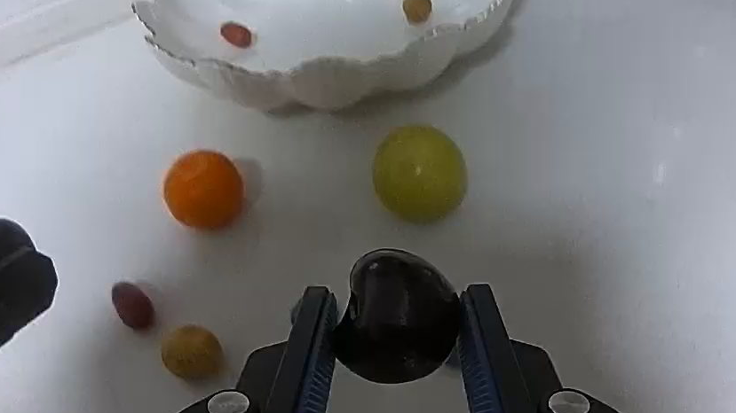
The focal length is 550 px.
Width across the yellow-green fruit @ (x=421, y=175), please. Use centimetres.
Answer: 4.6 centimetres.
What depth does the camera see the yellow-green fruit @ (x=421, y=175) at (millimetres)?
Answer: 264 millimetres.
